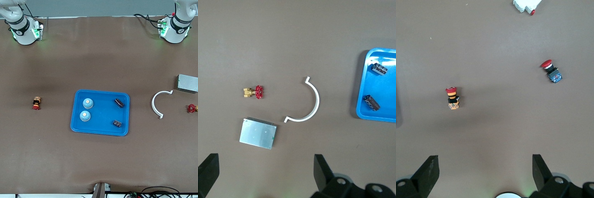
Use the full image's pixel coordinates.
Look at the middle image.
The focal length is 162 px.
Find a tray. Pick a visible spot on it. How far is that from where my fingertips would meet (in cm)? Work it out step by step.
Where the fingertips would meet: pixel (266, 162), depth ~ 16.4 cm
Tray: pixel (391, 104), depth ~ 62.3 cm
Ahead = object depth - fingertip depth = 62.3 - 16.4 = 45.9 cm
Right of the fingertips ~ 46.0 cm
Down from the fingertips ~ -5.1 cm
Total distance = sqrt(ahead**2 + right**2 + down**2) = sqrt(45.9**2 + 46.0**2 + (-5.1)**2) = 65.2 cm
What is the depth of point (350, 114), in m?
0.64
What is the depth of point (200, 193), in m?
0.09
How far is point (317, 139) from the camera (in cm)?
65.9
